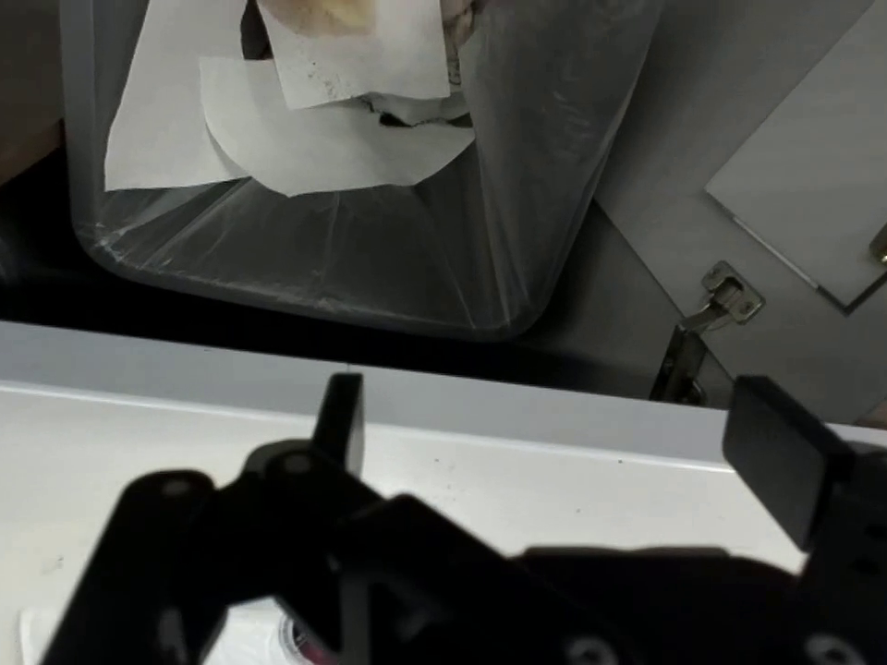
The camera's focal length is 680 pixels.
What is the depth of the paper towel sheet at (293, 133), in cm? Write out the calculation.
Actual span ~ 21.7 cm
Edges: (203, 103), (426, 178)
Span in the image = sqrt((426 - 203)**2 + (178 - 103)**2) = 235 px
Depth = focal length * actual span / span in the image = 680 * 21.7 / 235 = 62.8 cm
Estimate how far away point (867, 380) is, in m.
0.31
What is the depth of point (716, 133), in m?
0.48
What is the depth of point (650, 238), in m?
0.51
